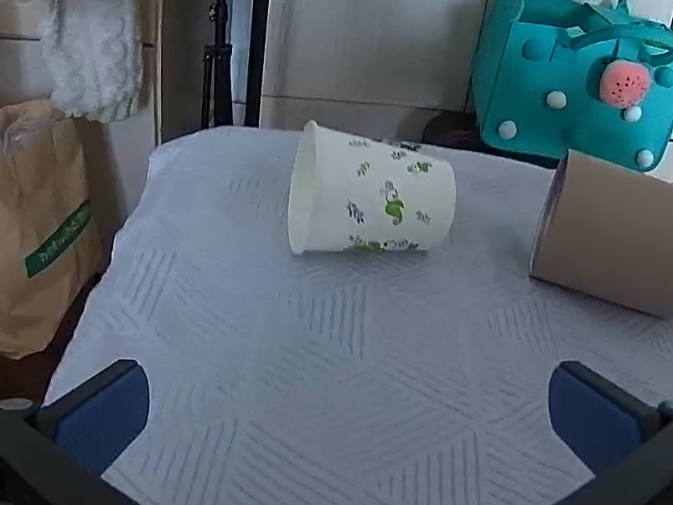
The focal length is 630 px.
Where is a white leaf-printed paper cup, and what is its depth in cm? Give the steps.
Position in the image: (355, 196)
Opposite edges: (362, 250), (383, 144)
Span in the image = √((383 - 362)² + (250 - 144)²) = 108 px
Physical span ≈ 5.6 cm
Depth = focal length × physical span / span in the image = 630 × 5.6 / 108 = 32.7 cm
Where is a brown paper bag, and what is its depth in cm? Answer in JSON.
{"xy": [6, 249], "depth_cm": 80.9}
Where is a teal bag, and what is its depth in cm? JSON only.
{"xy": [565, 75], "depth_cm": 75.4}
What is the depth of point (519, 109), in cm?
79.5
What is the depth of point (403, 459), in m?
0.23
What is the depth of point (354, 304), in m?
0.31
